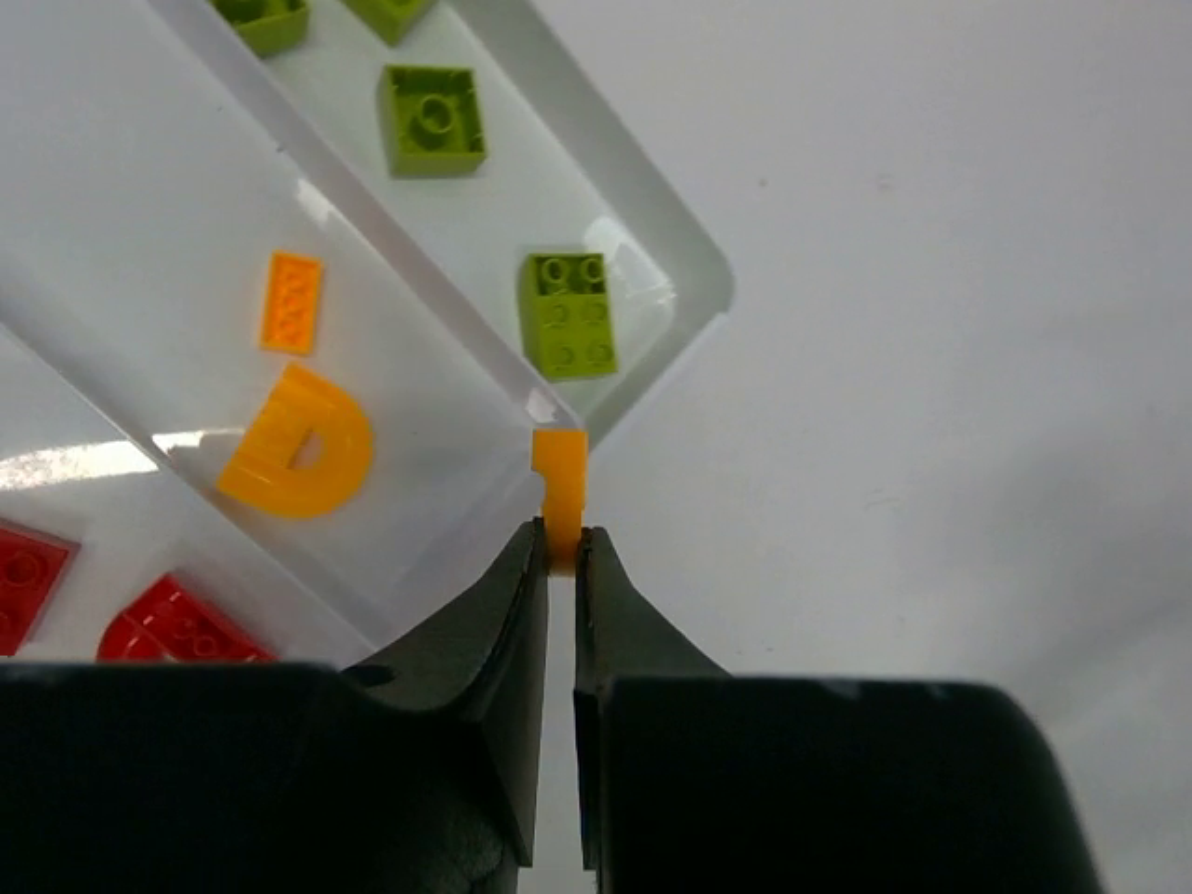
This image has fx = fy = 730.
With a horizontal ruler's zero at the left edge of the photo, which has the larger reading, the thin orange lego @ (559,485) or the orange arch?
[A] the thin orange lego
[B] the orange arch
A
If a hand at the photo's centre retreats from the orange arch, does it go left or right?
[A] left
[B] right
B
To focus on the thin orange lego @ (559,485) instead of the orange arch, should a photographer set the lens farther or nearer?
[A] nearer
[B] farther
A
